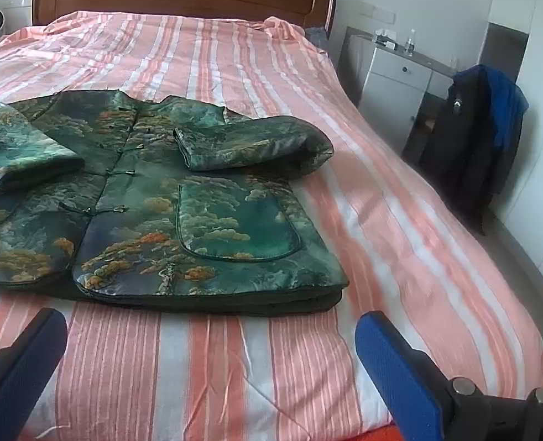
- Is the spot at pixel (396, 145) in front of the spot at pixel (285, 48), as seen from the camera? Format: JSON
- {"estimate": false}
- I'd like the distance from the camera to the spot at pixel (218, 27). Answer in m. No need to be exact. Format: JSON
- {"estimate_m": 1.6}
- Does the camera see the spot at pixel (181, 439) at a greater distance than the spot at pixel (322, 85)? Format: JSON
- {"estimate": false}
- How far from the camera would you say the spot at pixel (484, 107) is in m? No need to be exact. Format: JSON
- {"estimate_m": 1.7}
- From the camera, how far is the spot at pixel (29, 32) in m? No need to be exact. Format: JSON
- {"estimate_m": 1.3}
- What's the as-the-crow-flies distance from the spot at pixel (218, 27) to the spot at pixel (29, 32) in m? No need to be exact. Format: JSON
- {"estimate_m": 1.1}
